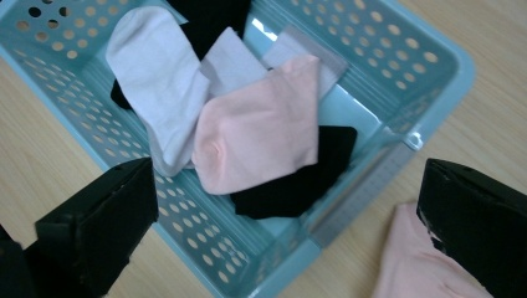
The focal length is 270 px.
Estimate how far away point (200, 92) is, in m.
0.226
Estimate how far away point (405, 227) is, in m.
0.227
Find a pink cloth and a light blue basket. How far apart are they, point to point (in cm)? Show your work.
Pink cloth: pixel (256, 132), depth ≈ 21.9 cm
Light blue basket: pixel (405, 83), depth ≈ 21.4 cm
Difference in the image plane ≈ 12.5 cm
Depth difference = 21.9 - 21.4 = 0.5 cm
Straight-line distance = sqrt(difference in the image plane^2 + depth difference^2) = sqrt(12.5^2 + 0.5^2) = 12.5 cm
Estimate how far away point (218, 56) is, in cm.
25.4
